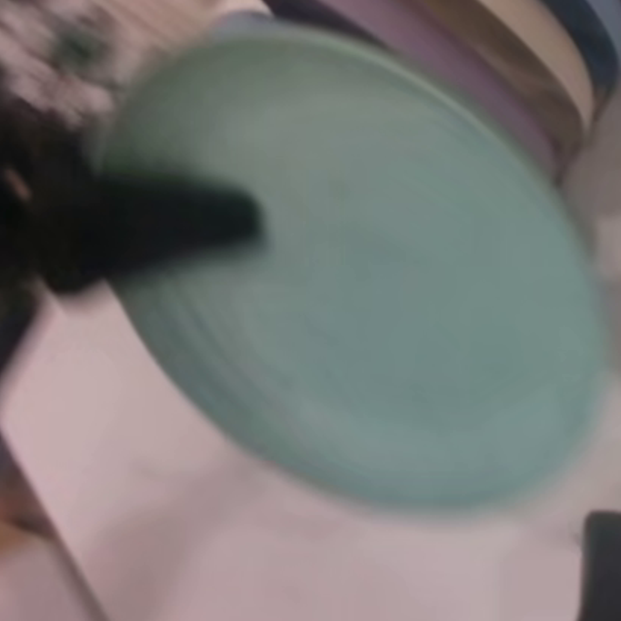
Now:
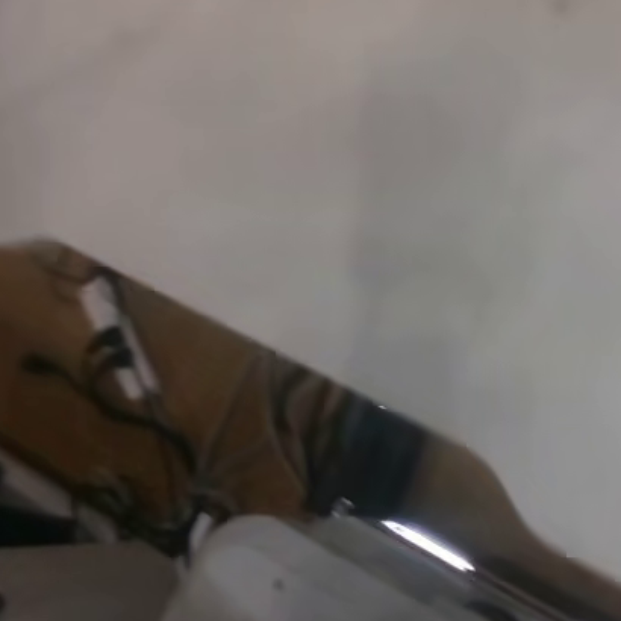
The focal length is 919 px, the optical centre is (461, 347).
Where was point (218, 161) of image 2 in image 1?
[289, 617]
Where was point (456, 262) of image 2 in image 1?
out of view
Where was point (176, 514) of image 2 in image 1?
out of view
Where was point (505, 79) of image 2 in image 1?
[528, 614]
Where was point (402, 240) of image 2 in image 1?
out of view
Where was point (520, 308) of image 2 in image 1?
out of view
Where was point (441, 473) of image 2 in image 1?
out of view
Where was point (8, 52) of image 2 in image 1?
[175, 456]
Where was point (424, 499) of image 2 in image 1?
out of view
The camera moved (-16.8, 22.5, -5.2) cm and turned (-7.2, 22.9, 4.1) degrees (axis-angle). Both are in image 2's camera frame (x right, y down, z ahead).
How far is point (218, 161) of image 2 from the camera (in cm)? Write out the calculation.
Match in image 1: (289, 617)
Lens distortion: small
Without the rotation = (289, 617) rotated by (7.2, -22.9, -4.1) degrees = (-113, 556)
Disparity in y = 556 - 161 = 395 px
Pixels from centre = 556 - 347 = 209 px
Depth = (focal length * move down - pixels from centre * move ahead) / disparity = (919 * 22.5 - 209 * (-5.2)) / 395 = (20677.5 - (-1086.8)) / 395 = 21764.3 / 395 = 55.1 cm
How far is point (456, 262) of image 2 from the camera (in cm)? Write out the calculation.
Match in image 1: out of view, so can't triangulate
Estimated depth: about 49.6 cm
